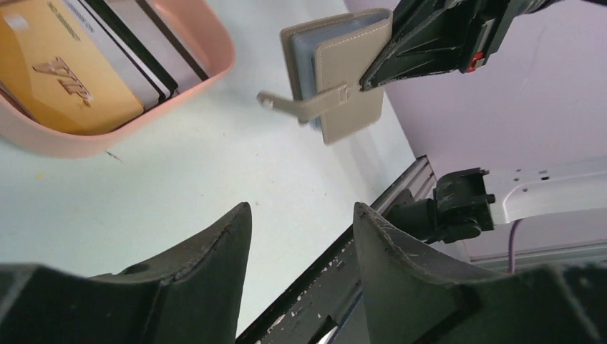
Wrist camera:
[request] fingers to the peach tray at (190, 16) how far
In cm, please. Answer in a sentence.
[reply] The gap between the jaw tips and the peach tray at (190, 16) is about 24.2 centimetres.
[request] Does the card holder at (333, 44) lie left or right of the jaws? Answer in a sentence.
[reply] The card holder at (333, 44) lies to the gripper's right.
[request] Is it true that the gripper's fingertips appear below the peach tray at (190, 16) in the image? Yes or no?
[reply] Yes.
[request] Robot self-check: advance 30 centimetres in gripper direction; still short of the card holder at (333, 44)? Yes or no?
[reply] no
